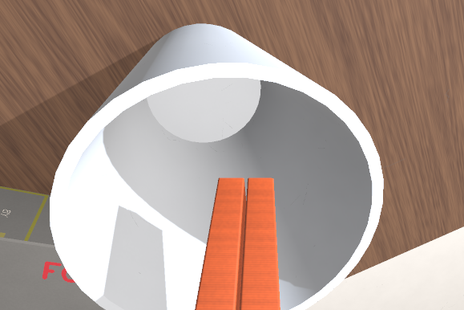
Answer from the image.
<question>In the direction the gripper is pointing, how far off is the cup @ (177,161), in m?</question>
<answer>~0.050m</answer>
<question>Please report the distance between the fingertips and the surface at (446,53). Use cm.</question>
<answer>~14.3cm</answer>
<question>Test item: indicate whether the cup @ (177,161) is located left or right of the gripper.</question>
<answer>Left</answer>
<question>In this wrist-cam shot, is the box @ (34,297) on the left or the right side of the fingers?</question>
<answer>Left</answer>
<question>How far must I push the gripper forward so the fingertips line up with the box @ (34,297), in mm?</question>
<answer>~7mm</answer>
